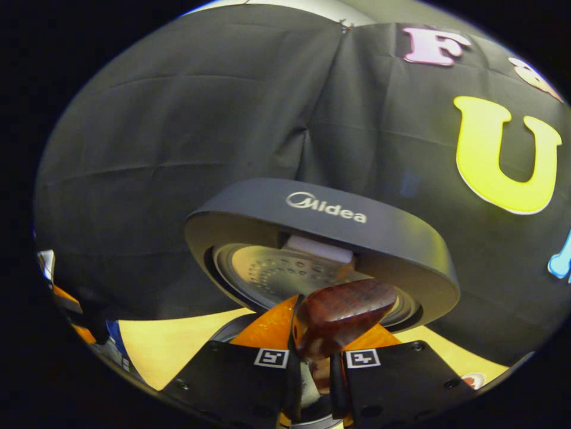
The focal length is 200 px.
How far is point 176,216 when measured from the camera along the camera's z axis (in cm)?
80.7

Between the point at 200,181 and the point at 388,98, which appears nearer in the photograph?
the point at 388,98

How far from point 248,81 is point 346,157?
68.3 cm

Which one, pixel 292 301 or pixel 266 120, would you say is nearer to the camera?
pixel 292 301

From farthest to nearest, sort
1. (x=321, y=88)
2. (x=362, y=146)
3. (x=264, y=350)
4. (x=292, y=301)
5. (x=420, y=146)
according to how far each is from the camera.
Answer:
(x=321, y=88), (x=362, y=146), (x=420, y=146), (x=292, y=301), (x=264, y=350)

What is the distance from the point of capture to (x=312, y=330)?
62 millimetres

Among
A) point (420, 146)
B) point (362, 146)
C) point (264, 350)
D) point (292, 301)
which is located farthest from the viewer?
point (362, 146)

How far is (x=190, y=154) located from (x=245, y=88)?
0.46 meters

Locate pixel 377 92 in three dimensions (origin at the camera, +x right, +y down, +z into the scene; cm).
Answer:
(31.9, -53.1, 51.4)

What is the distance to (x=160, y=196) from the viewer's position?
0.73 metres

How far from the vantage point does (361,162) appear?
0.64 meters

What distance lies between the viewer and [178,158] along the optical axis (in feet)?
2.39

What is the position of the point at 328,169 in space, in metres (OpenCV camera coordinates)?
(0.167, -0.207, 0.739)

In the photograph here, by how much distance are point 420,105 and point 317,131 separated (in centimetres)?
45.3

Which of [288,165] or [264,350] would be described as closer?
[264,350]

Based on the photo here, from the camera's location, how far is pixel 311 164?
79.2cm

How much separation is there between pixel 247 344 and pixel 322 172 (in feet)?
2.48

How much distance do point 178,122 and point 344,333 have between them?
37.15 inches

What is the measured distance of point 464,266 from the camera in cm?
39.0

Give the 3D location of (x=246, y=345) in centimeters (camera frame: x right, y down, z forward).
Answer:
(-2.3, 7.3, 7.3)

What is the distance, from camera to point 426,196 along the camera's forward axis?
476 mm

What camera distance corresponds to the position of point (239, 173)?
0.93 m

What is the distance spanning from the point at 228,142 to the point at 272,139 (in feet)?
0.72
